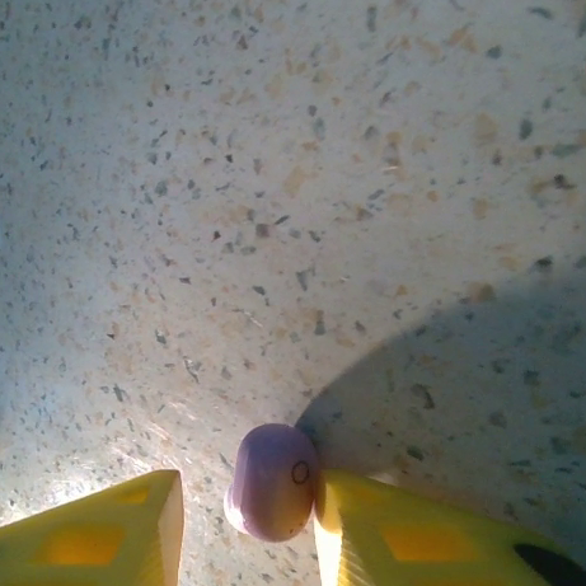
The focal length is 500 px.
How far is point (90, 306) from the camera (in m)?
0.14
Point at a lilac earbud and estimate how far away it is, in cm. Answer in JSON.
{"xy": [272, 481], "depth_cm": 9.0}
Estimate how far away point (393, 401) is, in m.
0.09
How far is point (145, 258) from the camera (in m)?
0.12
